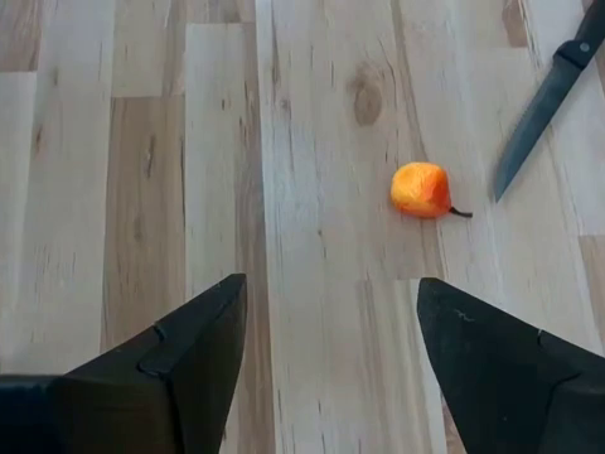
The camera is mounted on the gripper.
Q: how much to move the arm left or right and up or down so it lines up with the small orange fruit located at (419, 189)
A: right: 0.053 m and up: 0.003 m
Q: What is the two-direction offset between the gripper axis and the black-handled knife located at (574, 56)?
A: right: 0.164 m and up: 0.072 m
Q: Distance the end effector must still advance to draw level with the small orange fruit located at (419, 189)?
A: 0.112 m
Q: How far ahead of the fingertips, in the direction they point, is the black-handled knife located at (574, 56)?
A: 0.183 m
